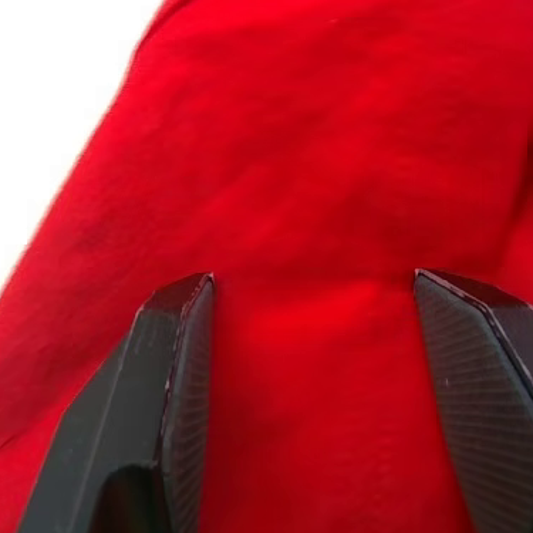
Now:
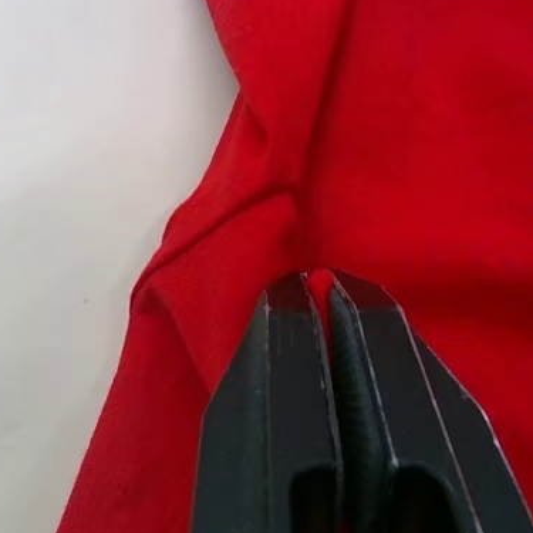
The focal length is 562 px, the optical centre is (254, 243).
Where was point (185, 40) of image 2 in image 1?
out of view
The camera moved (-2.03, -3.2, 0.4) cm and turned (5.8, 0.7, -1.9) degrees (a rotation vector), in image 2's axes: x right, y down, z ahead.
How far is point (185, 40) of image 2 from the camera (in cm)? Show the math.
In image 1: out of view, so can't triangulate
Depth ≈ 17.1 cm
